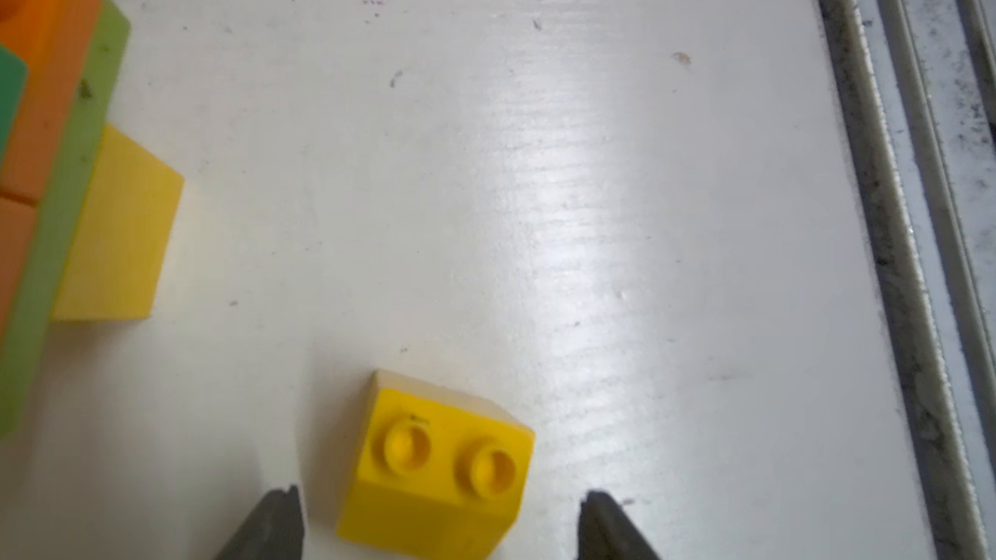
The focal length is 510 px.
Prompt: Are my finger tips less than 0.02 metres off from the loose yellow brick?
Response: Yes

